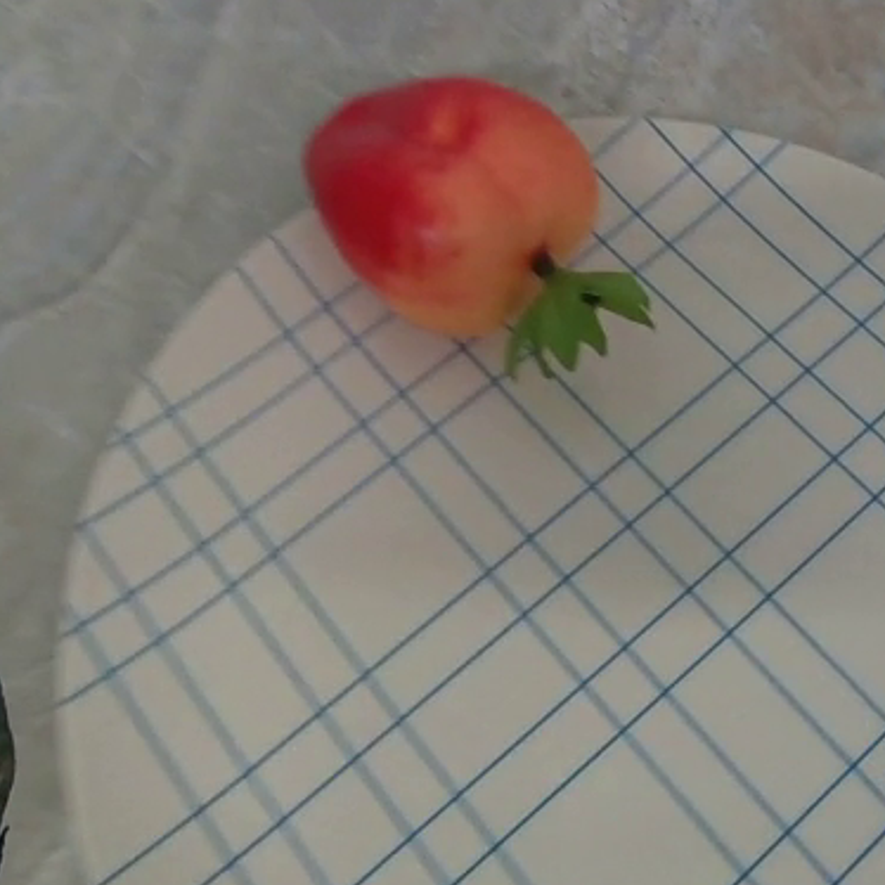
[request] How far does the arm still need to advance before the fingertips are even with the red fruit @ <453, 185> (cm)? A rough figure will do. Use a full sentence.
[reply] Along where the gripper points, the separation between its tips and the red fruit @ <453, 185> is 12 centimetres.
